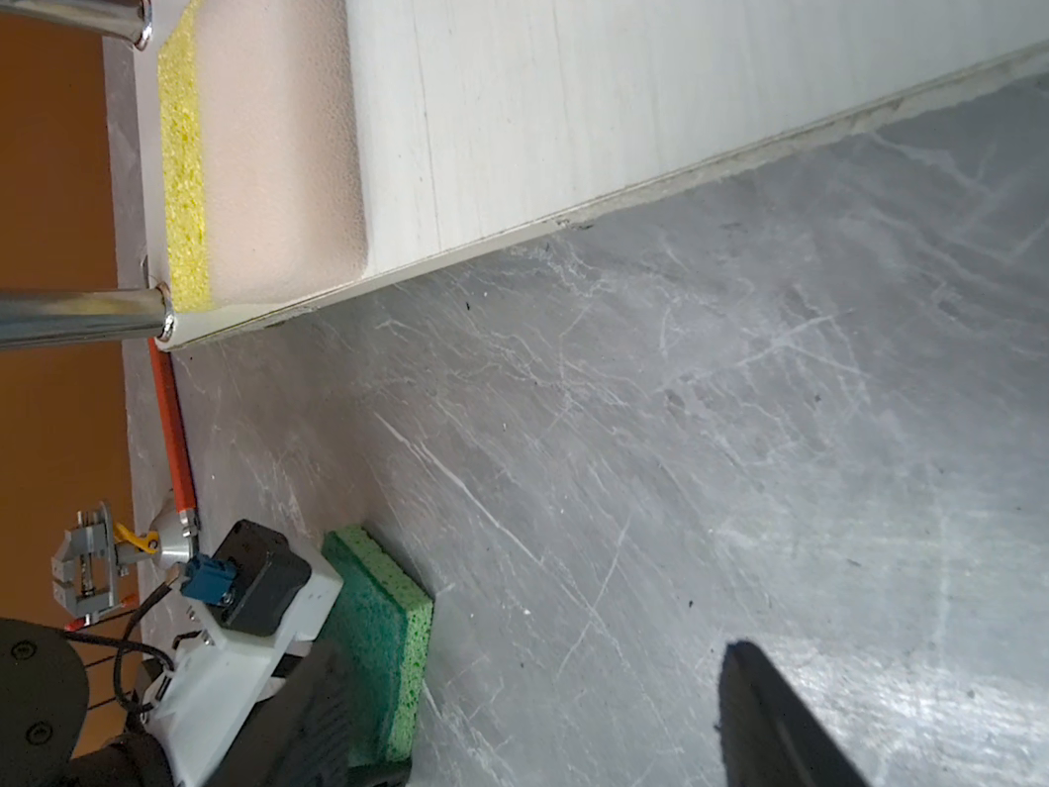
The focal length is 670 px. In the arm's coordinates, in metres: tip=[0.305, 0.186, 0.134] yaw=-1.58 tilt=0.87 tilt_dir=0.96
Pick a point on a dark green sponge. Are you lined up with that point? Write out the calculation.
Dark green sponge: pixel (379, 622)
Where the gripper would land, going straight down: (854, 495)
Gap right in the picture ≈ -0.210 m
Gap up in the picture ≈ -0.097 m
Picture right, in the arm's axes = (cos(yaw), sin(yaw)) = (cos(-1.58), sin(-1.58)) = (-0.009, -1.000)
Picture up, in the arm's axes = (-sin(yaw), cos(yaw)) = (1.000, -0.009)
Move = gap right × picture right + gap up × picture up = -0.210 × (-0.009, -1.000) + (-0.097) × (1.000, -0.009) = (-0.095, 0.211) m
Target = tip + move = (0.305, 0.186) + (-0.095, 0.211) = (0.210, 0.397) m
Length of the move = √((-0.095)² + 0.211²) = 0.231 m
Lined up (within 0.02 m)? 0.231 ≥ 0.02, so no
